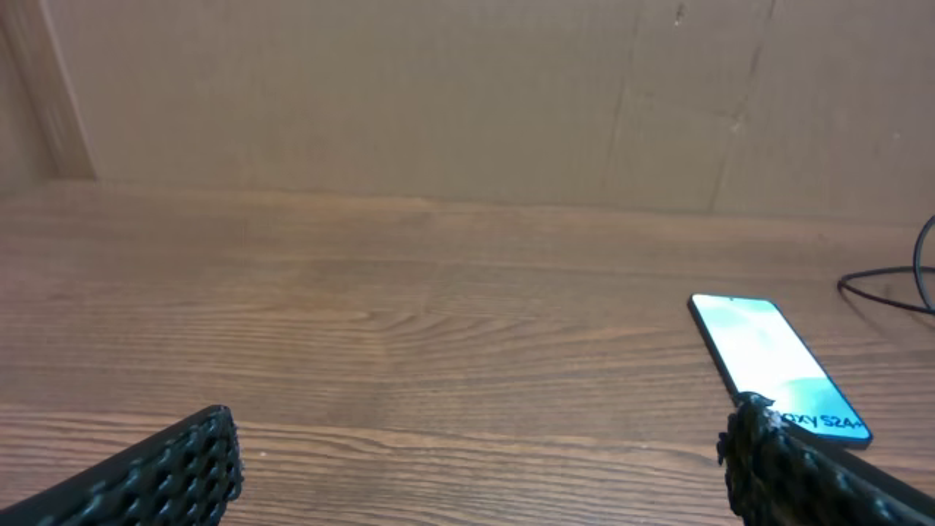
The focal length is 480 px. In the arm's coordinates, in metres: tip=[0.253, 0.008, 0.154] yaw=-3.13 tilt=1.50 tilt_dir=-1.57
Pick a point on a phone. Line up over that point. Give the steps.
Phone: pixel (767, 364)
Spot straight below the gripper: below the image
Offset right in the image ≈ 0.237 m
Offset up in the image ≈ 0.204 m
Image right, in the arm's axes = (cos(yaw), sin(yaw)) = (cos(-3.13), sin(-3.13)) = (-1.000, -0.012)
Image up, in the arm's axes = (-sin(yaw), cos(yaw)) = (0.012, -1.000)
Move = offset right × image right + offset up × image up = 0.237 × (-1.000, -0.012) + 0.204 × (0.012, -1.000) = (-0.235, -0.207) m
New position = tip + move = (0.253, 0.008) + (-0.235, -0.207) = (0.018, -0.199) m
Distance to move = √((-0.235)² + (-0.207)²) = 0.313 m
Lined up already (within 0.02 m)? 0.313 ≥ 0.02, so no
